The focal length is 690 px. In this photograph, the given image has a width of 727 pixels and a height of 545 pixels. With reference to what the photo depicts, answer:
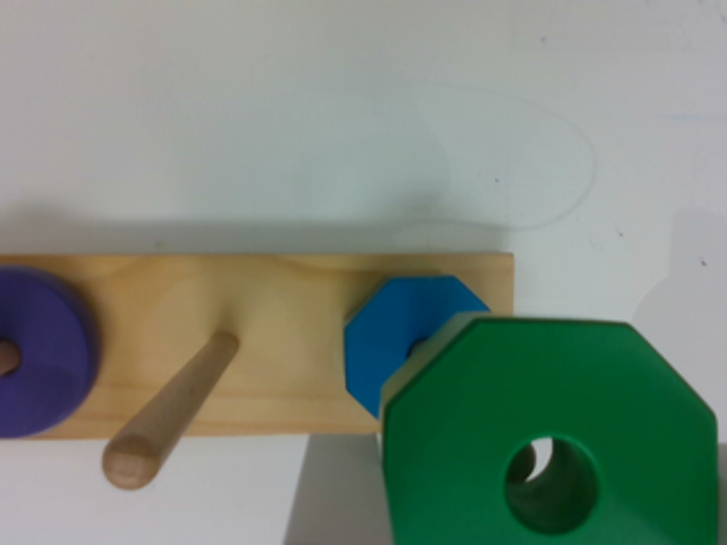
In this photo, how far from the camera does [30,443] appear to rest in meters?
0.343

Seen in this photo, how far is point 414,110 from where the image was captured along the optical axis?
0.341 meters

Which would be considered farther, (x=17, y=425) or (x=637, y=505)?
(x=17, y=425)

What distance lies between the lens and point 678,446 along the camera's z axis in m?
0.110

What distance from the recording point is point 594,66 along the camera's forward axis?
0.343 metres

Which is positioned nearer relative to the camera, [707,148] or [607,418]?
[607,418]

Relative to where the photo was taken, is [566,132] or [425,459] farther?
[566,132]

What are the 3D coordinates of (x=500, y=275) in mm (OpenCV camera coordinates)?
(65, 2, 332)

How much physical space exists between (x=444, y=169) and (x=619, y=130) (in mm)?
89

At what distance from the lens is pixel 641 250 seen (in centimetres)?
35.2

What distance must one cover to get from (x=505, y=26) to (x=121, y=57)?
18.4 centimetres

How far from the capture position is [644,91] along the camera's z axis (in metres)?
0.346

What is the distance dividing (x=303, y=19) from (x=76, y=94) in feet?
0.371

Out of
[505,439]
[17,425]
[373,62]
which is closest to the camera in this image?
[505,439]

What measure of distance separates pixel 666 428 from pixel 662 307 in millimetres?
267

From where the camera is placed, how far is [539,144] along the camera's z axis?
345mm

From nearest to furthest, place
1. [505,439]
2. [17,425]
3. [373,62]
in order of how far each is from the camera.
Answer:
[505,439] < [17,425] < [373,62]

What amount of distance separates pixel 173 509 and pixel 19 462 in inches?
3.08

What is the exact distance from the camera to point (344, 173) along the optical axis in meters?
0.341

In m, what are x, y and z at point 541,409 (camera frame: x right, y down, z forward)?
(0.028, 0.022, 0.109)

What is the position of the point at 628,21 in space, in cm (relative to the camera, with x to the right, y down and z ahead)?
(12.8, -12.2, 34.3)

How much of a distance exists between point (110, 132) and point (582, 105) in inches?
9.02

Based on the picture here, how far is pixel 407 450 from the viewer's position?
0.358 ft
